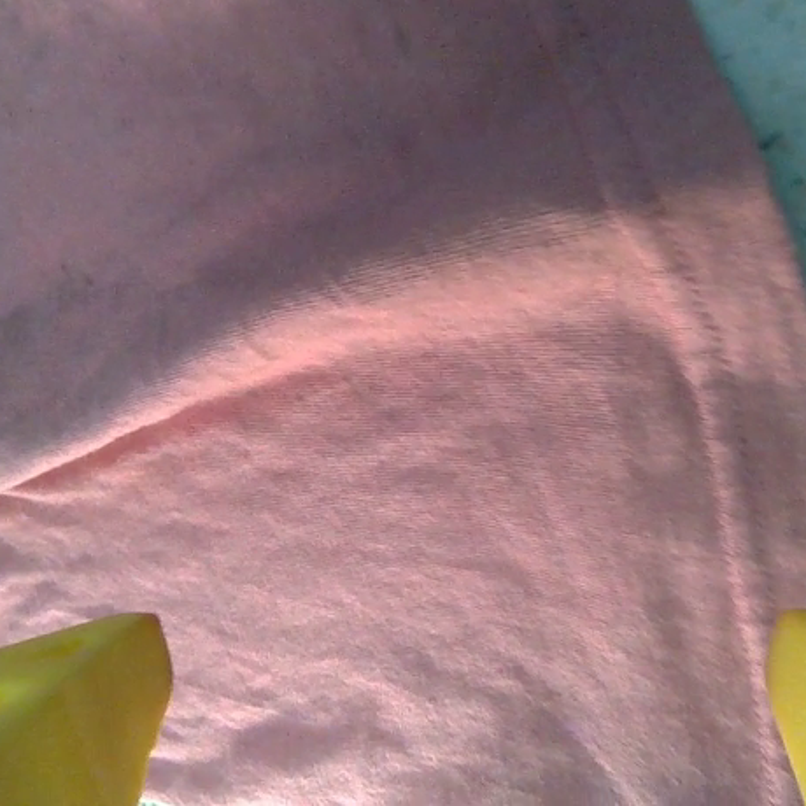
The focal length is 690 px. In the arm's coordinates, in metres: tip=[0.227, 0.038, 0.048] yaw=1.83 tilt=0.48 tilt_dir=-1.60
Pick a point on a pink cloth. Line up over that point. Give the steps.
Pink cloth: at (396, 368)
Going straight down, the gripper lands at: (562, 516)
Gap right in the image ≈ -0.034 m
Gap up in the image ≈ 0.024 m
Image right, in the arm's axes = (cos(yaw), sin(yaw)) = (cos(1.83), sin(1.83)) = (-0.256, 0.967)
Image up, in the arm's axes = (-sin(yaw), cos(yaw)) = (-0.967, -0.256)
Move = gap right × image right + gap up × image up = -0.034 × (-0.256, 0.967) + 0.024 × (-0.967, -0.256) = (-0.015, -0.039) m
Goal = tip + move = (0.227, 0.038) + (-0.015, -0.039) = (0.212, -0.001) m
Distance to move = √((-0.015)² + (-0.039)²) = 0.042 m
Already lined up (within 0.02 m)? 0.042 ≥ 0.02, so no
